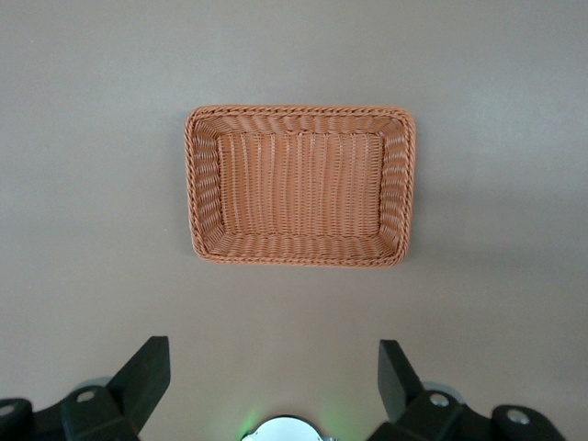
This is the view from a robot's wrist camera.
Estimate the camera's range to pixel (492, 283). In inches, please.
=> 24.7 inches
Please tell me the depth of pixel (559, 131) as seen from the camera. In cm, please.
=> 56.5 centimeters
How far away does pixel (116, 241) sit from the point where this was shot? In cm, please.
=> 64.6 centimeters
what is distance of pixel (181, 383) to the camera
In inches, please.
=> 27.8 inches
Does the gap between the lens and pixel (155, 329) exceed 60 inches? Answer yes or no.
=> No
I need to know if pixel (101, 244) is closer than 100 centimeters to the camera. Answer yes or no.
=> Yes
